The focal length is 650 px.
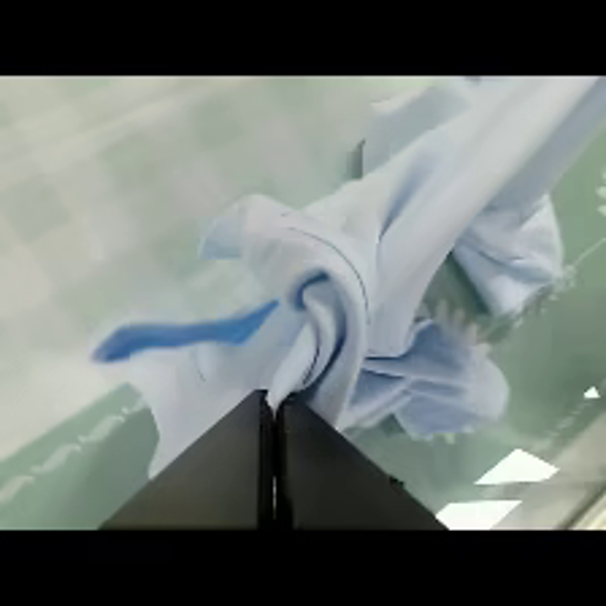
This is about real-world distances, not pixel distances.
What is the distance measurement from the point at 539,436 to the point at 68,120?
0.464m

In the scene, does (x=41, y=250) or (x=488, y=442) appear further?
(x=488, y=442)

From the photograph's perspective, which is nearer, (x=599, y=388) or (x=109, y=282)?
(x=109, y=282)

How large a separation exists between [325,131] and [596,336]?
1.049 feet

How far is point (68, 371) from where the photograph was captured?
436mm

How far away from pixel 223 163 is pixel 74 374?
0.195 metres

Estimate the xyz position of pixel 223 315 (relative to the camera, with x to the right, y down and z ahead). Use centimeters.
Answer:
(-4.4, 0.1, 48.2)

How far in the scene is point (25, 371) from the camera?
426 mm

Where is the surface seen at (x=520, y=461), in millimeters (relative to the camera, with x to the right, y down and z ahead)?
(205, 127, 558)

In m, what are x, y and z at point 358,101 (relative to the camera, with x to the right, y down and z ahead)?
(0.065, -0.183, 0.560)

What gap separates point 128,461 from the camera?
43.9 centimetres

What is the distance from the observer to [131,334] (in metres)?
0.454

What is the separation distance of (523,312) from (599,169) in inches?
7.17

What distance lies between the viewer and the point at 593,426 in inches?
23.31

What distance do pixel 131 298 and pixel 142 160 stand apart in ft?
0.344

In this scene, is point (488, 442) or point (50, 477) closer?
point (50, 477)

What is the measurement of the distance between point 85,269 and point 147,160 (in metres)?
0.095

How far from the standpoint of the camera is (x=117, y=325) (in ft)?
1.484

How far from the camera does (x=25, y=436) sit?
1.374 feet

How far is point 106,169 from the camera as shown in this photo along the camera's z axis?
1.542ft

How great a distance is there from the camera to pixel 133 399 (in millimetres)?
448
